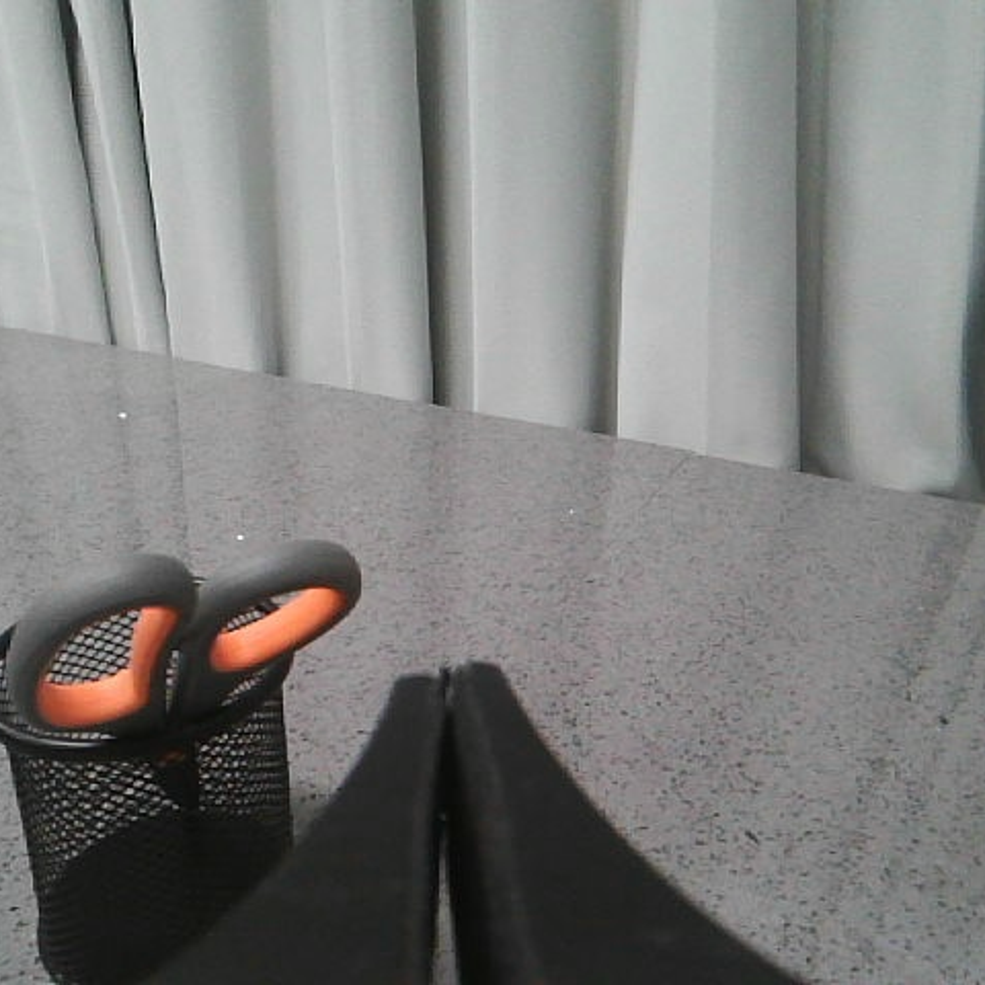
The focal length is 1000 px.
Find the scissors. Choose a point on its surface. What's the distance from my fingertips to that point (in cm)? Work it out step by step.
Where the fingertips would meet: pixel (459, 743), depth ≈ 11.7 cm
Scissors: pixel (91, 651), depth ≈ 33.2 cm
Ahead = object depth − fingertip depth = 33.2 − 11.7 = 21.5 cm
Right of the fingertips ≈ -12.0 cm
Down from the fingertips ≈ 2.7 cm
Distance = √(ahead² + right² + down²) = √(21.5² + (-12.0)² + 2.7²) = 24.8 cm
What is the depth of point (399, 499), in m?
0.630
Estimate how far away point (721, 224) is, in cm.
65.3
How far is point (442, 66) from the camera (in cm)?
73.8
